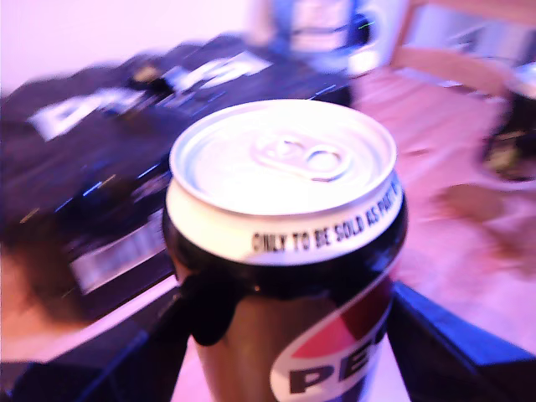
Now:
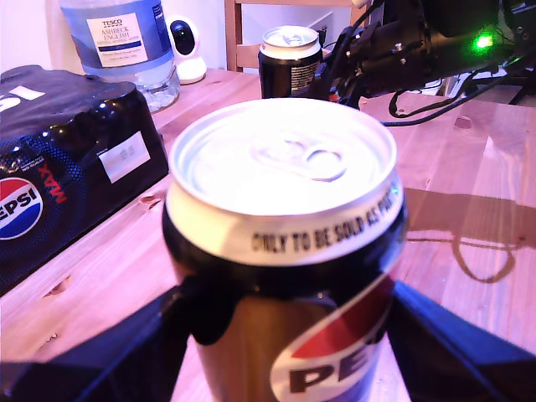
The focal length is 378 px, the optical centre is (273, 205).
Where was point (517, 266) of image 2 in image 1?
out of view
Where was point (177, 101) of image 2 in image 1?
hidden
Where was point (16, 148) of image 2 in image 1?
hidden
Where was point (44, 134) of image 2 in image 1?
hidden
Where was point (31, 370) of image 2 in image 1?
on the gripper
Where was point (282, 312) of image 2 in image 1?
moved
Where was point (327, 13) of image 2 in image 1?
[481, 26]
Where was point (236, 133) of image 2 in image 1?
moved
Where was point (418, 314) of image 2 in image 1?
on the gripper
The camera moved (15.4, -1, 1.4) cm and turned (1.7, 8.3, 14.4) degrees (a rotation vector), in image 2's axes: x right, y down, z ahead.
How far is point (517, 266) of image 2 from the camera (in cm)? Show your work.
Match in image 1: out of view, so can't triangulate
Depth ≈ 34.6 cm
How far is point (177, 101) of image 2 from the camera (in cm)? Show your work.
Match in image 1: hidden, so can't triangulate
Depth ≈ 69.8 cm
